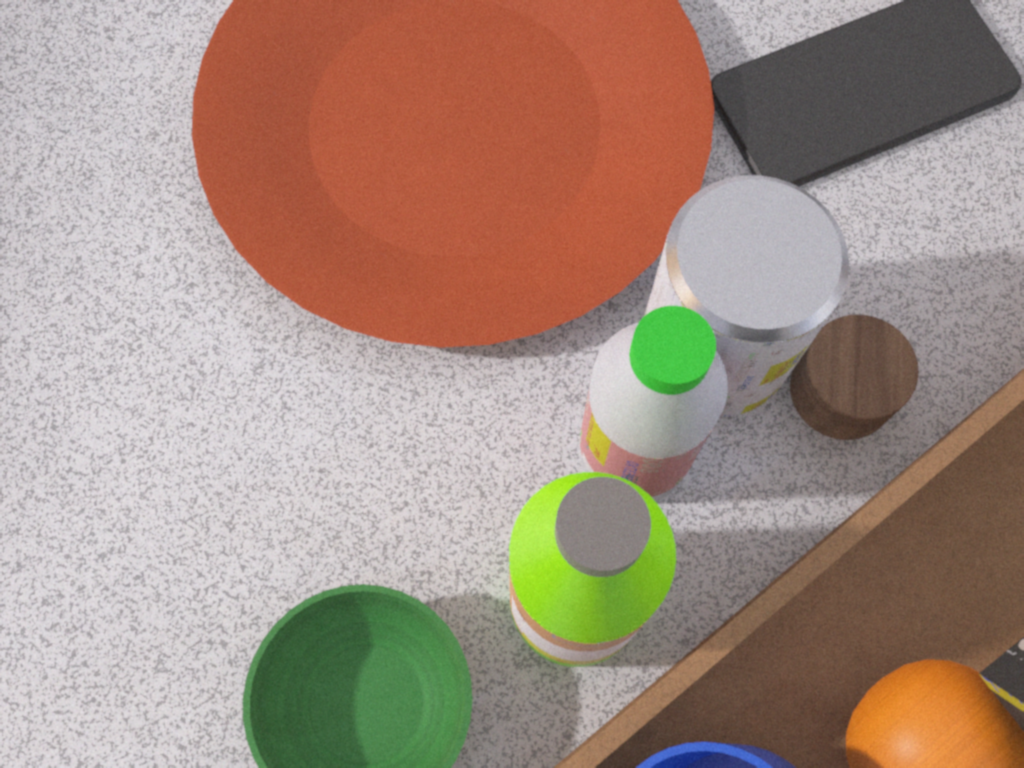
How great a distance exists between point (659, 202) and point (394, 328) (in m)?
0.146

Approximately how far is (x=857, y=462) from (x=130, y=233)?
0.378m

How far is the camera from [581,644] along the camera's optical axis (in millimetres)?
425

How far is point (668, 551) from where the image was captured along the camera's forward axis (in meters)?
0.405

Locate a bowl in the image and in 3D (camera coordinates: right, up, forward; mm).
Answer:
[358, 685], at (-68, -134, 511)

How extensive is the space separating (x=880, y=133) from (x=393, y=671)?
0.363m

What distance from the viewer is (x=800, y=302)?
0.455 metres

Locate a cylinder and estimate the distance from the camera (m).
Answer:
(854, 377), 0.523 m

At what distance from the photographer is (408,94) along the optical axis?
0.607 m

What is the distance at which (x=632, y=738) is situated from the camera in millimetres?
505

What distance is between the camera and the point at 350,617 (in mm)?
509

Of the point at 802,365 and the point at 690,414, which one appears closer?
the point at 690,414

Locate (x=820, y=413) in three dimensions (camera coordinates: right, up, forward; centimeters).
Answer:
(14.3, -1.4, 53.3)

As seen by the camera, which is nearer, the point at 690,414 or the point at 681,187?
the point at 690,414

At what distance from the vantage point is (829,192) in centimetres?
59.3

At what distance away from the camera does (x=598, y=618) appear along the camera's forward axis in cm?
39.5

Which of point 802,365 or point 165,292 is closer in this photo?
point 802,365

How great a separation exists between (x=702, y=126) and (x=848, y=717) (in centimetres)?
29.1

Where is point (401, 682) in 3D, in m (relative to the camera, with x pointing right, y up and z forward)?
(-0.049, -0.133, 0.512)
